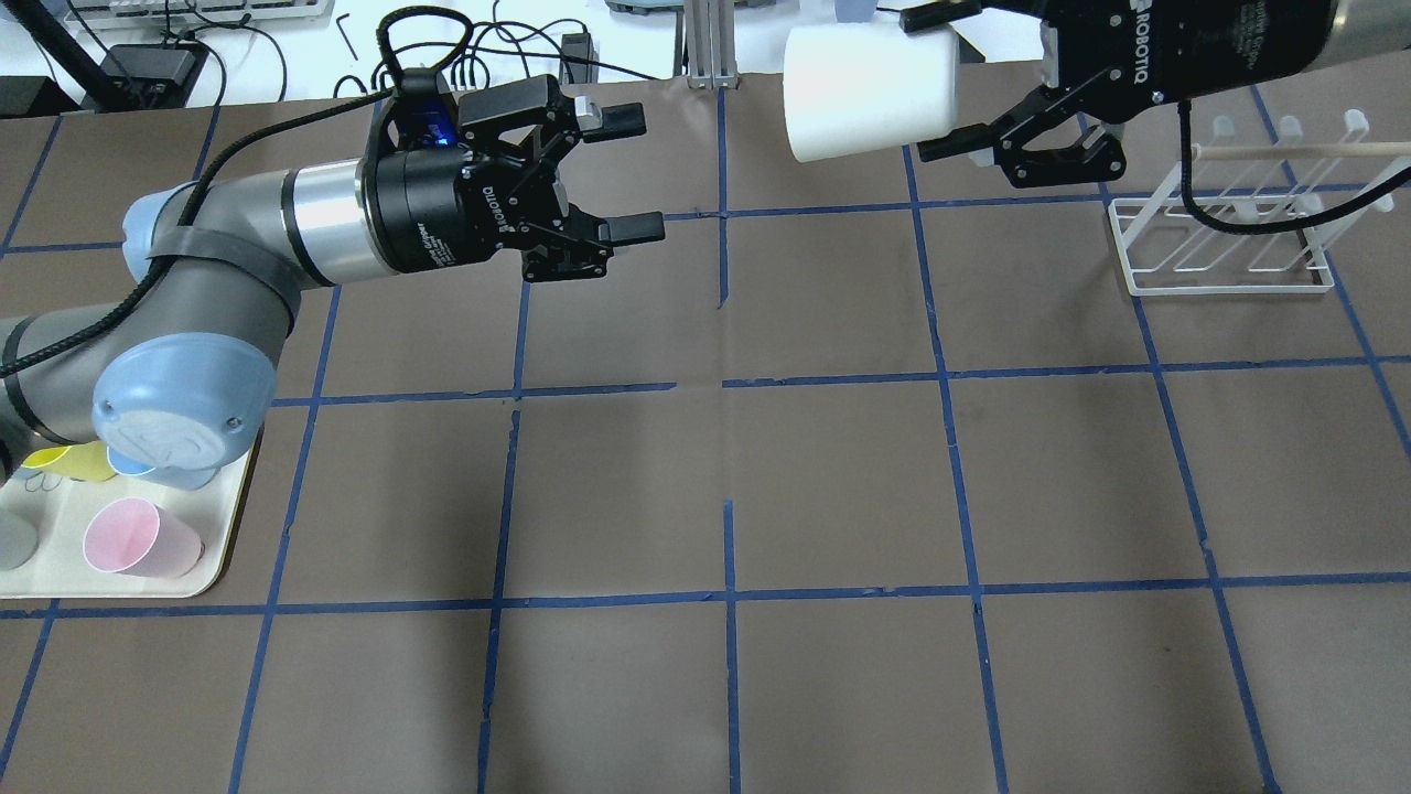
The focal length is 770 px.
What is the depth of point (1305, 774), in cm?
69.6
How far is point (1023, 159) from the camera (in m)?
0.419
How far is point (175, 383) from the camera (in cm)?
38.2
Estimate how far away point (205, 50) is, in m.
1.279
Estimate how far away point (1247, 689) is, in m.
0.724
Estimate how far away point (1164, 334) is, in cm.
87.9
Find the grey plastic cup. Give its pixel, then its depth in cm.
(19, 540), 82.9 cm
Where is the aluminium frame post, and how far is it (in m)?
(711, 24), 0.973 m
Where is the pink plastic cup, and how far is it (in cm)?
(128, 535), 80.7 cm
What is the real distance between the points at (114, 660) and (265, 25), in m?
1.033
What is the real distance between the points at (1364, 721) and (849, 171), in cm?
78.2
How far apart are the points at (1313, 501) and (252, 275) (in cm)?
97.4
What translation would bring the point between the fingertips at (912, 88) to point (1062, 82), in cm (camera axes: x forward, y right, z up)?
-2.1, 7.0, -0.5
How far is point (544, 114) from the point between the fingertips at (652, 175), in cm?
8.8
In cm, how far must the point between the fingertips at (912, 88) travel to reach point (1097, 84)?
9.0
